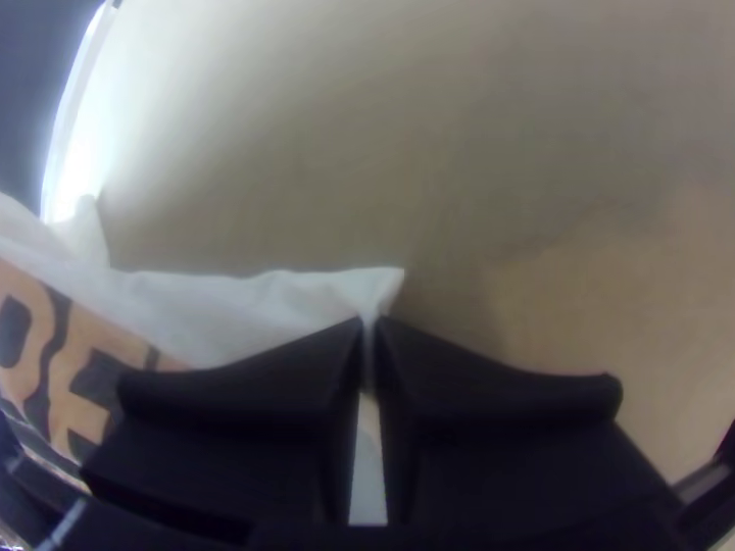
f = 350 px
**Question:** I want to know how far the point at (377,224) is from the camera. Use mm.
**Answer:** 136 mm

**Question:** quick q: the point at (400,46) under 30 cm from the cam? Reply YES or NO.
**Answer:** YES

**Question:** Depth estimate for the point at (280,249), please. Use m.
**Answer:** 0.161 m

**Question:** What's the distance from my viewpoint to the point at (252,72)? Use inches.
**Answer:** 6.8 in

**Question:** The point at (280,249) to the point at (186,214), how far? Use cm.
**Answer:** 9.0 cm

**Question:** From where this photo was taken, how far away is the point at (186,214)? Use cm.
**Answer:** 20.2 cm

